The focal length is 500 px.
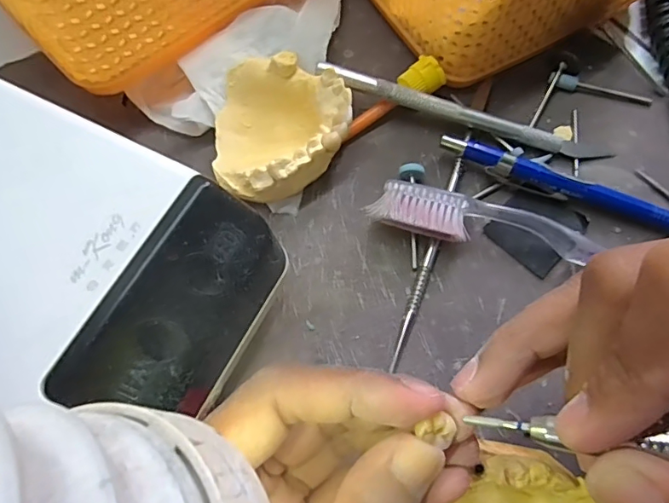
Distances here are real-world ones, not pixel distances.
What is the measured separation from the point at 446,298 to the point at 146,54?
0.17 m

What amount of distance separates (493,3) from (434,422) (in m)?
0.16

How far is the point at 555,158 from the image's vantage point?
0.730 feet

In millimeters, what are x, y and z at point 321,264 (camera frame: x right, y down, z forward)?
(-5, 6, 213)

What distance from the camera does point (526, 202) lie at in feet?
0.71

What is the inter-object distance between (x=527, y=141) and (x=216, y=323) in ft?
0.51

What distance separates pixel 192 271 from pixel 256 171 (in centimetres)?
7.2

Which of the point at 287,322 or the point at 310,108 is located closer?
the point at 287,322

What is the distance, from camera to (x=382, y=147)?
23.2 cm

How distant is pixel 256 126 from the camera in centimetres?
23.3

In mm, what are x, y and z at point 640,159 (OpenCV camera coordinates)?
(140, -42, 220)

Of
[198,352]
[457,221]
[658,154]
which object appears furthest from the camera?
[658,154]

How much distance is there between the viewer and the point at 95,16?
19.7 cm

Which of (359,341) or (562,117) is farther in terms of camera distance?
(562,117)

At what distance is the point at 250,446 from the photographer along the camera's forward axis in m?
0.13

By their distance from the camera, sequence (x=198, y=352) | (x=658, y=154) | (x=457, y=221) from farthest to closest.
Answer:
(x=658, y=154), (x=457, y=221), (x=198, y=352)

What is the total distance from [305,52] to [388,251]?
0.10 m

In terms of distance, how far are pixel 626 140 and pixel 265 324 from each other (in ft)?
0.60

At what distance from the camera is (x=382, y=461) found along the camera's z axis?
0.13 meters

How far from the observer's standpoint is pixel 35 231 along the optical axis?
15.2 cm

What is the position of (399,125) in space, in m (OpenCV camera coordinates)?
(0.031, -0.059, 0.236)

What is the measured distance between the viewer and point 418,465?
0.13 meters

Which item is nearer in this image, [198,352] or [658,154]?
[198,352]
